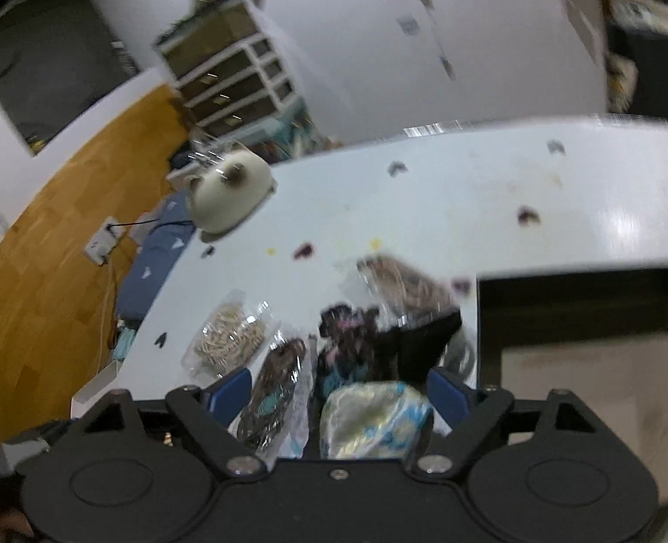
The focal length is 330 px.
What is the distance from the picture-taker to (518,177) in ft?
1.23

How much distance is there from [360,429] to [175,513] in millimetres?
188

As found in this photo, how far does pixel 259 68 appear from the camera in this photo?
0.88 meters

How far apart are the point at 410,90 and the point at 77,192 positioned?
121.8cm

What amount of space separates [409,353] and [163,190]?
1.26 meters

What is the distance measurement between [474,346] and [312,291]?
19.9cm

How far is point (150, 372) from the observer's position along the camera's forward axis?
0.42 metres

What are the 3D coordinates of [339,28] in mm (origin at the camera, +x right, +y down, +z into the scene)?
(11, -831, 886)

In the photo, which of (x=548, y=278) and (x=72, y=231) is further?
(x=72, y=231)

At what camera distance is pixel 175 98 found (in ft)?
3.97

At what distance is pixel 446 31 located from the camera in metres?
0.80

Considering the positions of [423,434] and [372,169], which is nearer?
[423,434]

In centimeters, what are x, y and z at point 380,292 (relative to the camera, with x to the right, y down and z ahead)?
(4.2, 1.9, 29.2)

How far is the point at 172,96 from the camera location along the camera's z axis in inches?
46.89

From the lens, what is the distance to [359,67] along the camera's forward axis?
991mm

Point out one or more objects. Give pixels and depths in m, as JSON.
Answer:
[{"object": "floral scrunchie", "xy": [349, 344], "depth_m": 0.249}, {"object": "black box", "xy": [571, 320], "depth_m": 0.226}, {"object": "dark bagged scrunchie", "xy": [274, 394], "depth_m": 0.301}]

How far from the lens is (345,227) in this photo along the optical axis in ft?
1.45

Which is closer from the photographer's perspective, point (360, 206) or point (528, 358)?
point (528, 358)
